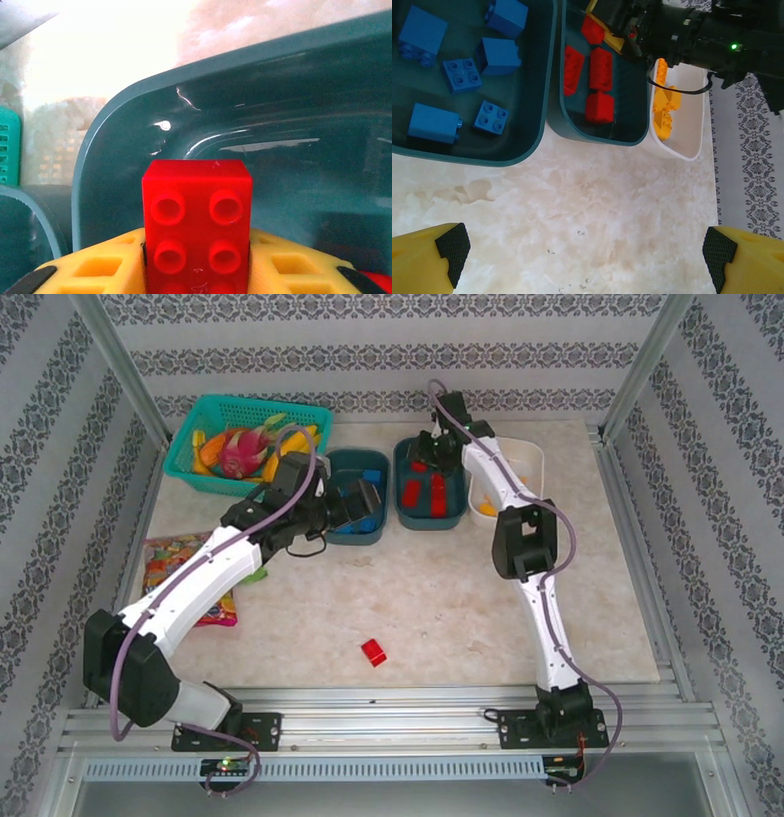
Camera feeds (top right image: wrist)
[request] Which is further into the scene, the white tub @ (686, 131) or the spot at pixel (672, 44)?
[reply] white tub @ (686, 131)
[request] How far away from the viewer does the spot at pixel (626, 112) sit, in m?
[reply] 0.40
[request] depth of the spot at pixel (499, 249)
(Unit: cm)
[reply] 28
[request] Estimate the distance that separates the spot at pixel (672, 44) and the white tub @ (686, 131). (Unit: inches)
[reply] 10
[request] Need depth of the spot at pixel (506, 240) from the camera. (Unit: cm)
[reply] 29
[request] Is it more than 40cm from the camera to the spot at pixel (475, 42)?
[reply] no
